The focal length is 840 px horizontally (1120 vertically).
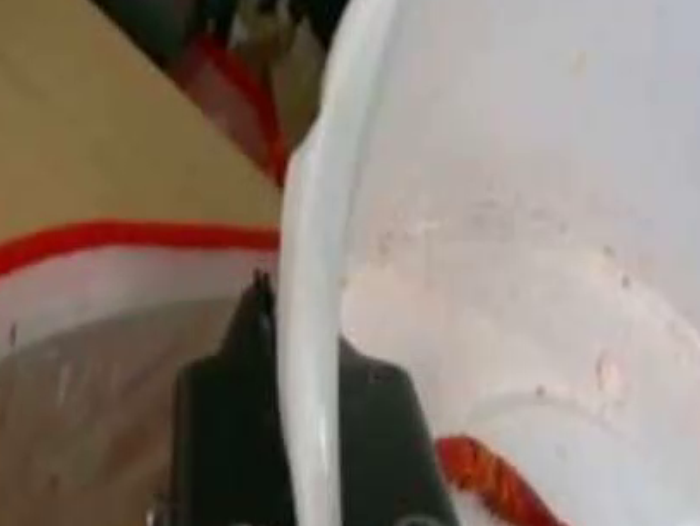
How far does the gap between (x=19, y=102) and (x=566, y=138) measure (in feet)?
1.59

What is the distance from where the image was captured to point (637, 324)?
22.4 centimetres

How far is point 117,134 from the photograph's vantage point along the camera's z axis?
2.079ft

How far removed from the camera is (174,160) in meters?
0.66

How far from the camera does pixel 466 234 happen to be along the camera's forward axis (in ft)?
0.69

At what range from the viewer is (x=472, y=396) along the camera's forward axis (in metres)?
0.20

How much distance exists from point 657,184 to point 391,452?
0.13 meters

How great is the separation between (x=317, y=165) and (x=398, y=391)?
1.11 inches

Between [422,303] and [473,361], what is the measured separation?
1.6 cm

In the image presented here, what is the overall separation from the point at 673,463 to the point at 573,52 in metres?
0.08

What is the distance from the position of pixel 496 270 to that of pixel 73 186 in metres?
0.44

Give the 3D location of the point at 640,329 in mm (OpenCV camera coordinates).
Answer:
(71, 13, 224)

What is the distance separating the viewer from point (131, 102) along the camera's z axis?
26.05 inches

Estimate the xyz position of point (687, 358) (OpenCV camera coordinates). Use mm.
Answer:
(83, 19, 227)

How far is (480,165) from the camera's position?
0.20 meters

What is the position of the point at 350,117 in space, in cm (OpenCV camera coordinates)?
(-0.1, -1.5, 12.0)

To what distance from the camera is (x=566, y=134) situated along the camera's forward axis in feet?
0.69

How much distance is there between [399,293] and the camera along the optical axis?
19.7 cm
